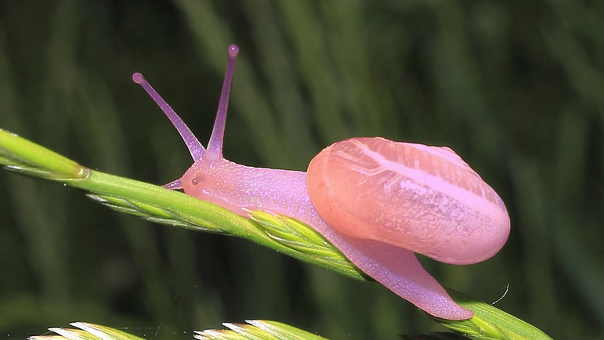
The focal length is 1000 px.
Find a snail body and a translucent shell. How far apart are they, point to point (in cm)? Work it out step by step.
Snail body: at (359, 204), depth ~ 6.2 cm
Translucent shell: at (409, 199), depth ~ 6.2 cm
Difference across the image ~ 0.3 cm
Depth difference = 6.2 - 6.2 = 0.0 cm
Total distance = sqrt(difference across the image**2 + depth difference**2) = sqrt(0.3**2 + 0.0**2) = 0.3 cm
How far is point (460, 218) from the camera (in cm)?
6.2
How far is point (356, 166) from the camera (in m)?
0.062
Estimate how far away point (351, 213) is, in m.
0.063
